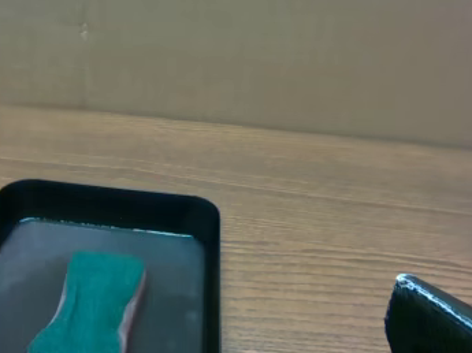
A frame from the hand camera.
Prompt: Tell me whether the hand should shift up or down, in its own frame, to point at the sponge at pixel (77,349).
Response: The gripper should go down.

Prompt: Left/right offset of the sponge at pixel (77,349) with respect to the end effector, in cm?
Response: Just about 5.6 centimeters left.

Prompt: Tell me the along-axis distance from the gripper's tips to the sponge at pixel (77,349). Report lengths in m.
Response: 0.111 meters forward.

